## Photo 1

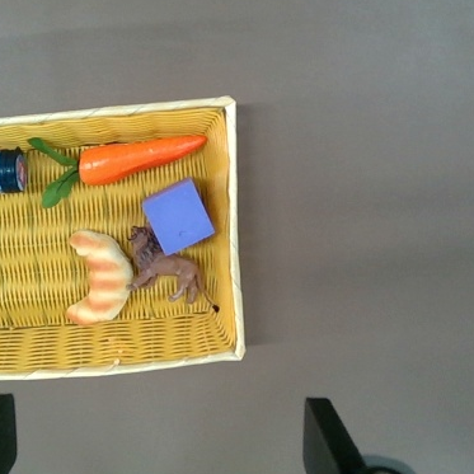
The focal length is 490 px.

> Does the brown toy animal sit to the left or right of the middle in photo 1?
left
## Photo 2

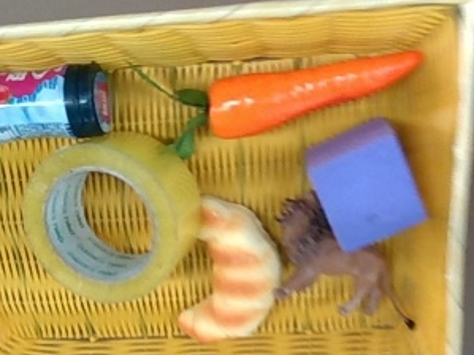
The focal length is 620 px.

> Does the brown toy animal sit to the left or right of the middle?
right
